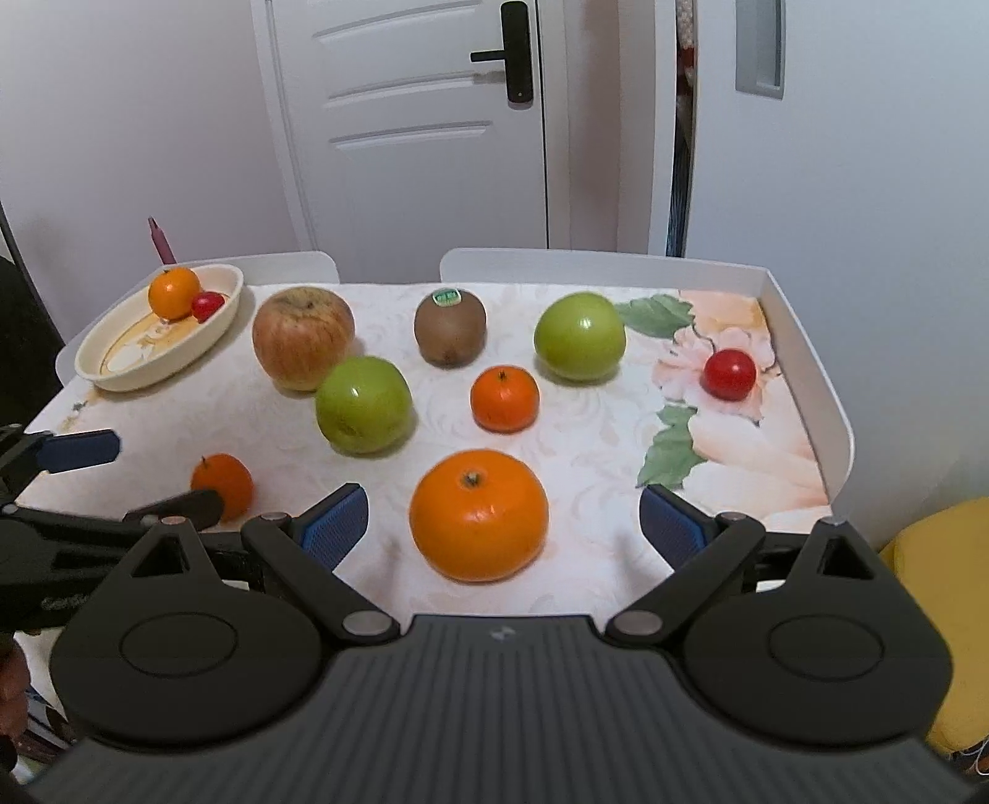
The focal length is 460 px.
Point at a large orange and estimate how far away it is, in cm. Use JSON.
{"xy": [479, 515], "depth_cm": 17.2}
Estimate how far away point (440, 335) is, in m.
0.299
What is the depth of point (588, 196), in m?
1.140
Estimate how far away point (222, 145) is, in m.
0.974
